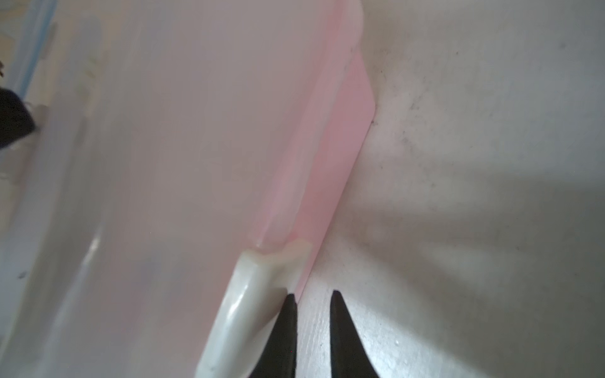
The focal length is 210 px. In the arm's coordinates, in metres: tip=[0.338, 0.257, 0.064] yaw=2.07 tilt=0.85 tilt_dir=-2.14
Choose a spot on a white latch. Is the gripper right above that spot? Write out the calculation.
White latch: at (242, 294)
Where the gripper would land: (344, 288)
Offset right in the picture ~ -0.006 m
Offset up in the picture ~ 0.010 m (measured in the arm's xy plane; from this camera angle, the point appears below the landing spot)
Picture right, in the arm's axes = (cos(yaw), sin(yaw)) = (cos(2.07), sin(2.07)) = (-0.479, 0.878)
Picture up, in the arm's axes = (-sin(yaw), cos(yaw)) = (-0.878, -0.479)
Move = offset right * picture right + offset up * picture up = -0.006 * (-0.479, 0.878) + 0.010 * (-0.878, -0.479) = (-0.006, -0.010) m
New position = tip + move = (0.338, 0.257) + (-0.006, -0.010) = (0.332, 0.247) m
Distance to move = sqrt((-0.006)**2 + (-0.010)**2) = 0.012 m
Lined up (within 0.02 m)? 0.012 < 0.02, so yes
